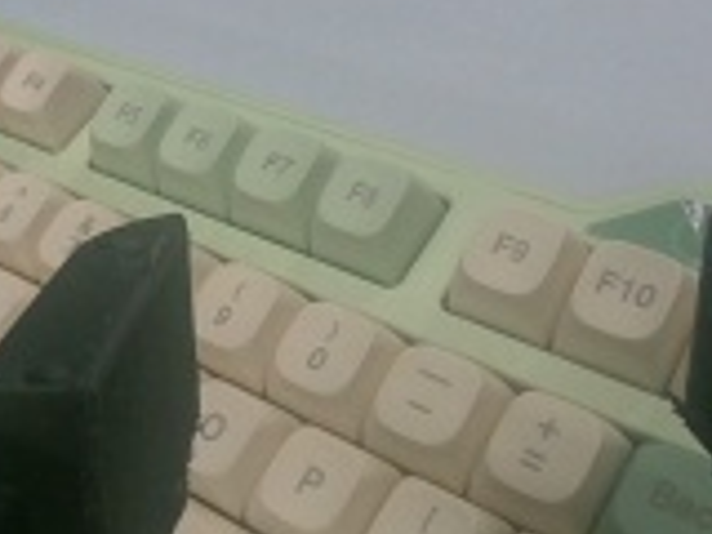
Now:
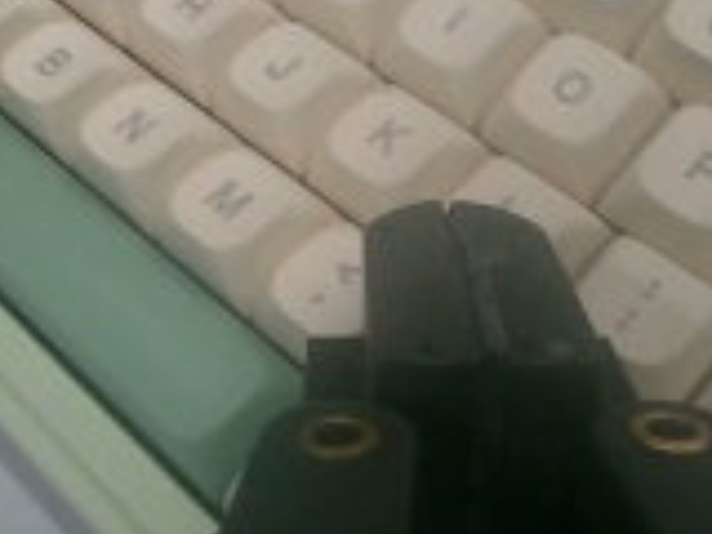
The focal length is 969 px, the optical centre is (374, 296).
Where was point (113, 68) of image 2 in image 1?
out of view
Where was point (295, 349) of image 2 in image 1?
out of view
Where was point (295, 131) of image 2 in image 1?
hidden
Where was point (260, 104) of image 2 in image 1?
out of view
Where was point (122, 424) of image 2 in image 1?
out of view
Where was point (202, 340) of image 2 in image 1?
out of view
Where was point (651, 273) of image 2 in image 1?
out of view
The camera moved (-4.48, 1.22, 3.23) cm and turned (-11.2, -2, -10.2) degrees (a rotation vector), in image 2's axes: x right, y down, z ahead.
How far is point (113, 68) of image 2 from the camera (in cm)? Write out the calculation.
Match in image 1: out of view, so can't triangulate
Depth by eye ≈ 13.4 cm
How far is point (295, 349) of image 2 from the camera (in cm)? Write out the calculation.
Match in image 1: out of view, so can't triangulate
Depth by eye ≈ 11.4 cm
